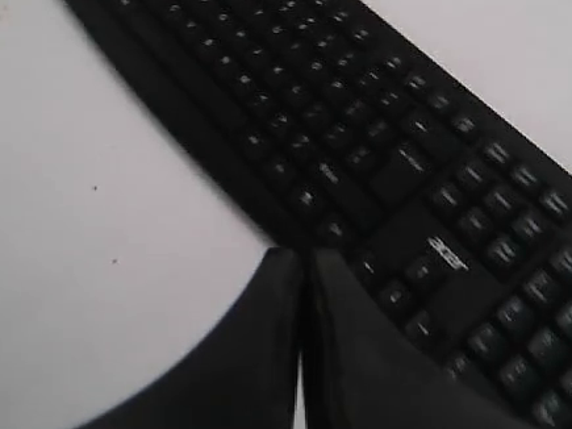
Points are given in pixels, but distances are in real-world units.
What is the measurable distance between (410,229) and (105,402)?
7.10 inches

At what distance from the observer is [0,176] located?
406 millimetres

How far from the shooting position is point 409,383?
0.243ft

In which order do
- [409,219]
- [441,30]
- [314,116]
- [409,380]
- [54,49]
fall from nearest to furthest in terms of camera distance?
[409,380]
[409,219]
[314,116]
[441,30]
[54,49]

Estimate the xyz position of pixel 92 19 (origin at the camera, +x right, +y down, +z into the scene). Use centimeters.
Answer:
(-13.1, -13.2, 43.1)

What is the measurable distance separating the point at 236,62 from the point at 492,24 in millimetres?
168

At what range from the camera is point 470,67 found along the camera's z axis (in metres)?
0.40

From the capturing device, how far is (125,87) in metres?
0.42

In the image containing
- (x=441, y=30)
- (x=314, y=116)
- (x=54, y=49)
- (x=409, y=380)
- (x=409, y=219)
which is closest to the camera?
(x=409, y=380)

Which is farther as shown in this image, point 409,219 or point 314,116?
point 314,116

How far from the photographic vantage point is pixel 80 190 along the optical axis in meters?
0.40

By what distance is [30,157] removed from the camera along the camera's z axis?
1.342 feet

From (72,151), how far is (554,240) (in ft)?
0.93

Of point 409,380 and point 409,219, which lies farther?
point 409,219

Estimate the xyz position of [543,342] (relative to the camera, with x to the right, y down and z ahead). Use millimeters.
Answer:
(121, 59, 313)

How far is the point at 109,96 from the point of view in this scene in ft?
1.38

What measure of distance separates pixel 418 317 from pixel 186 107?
0.18m

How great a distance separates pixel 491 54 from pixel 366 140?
11.0 cm

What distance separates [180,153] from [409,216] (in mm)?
146

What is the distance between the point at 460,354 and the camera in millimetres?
315

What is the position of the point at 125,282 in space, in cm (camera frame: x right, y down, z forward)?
(-8.9, 3.7, 37.0)

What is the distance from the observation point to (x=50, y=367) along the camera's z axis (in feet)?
1.17

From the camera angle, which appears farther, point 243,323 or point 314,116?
point 314,116
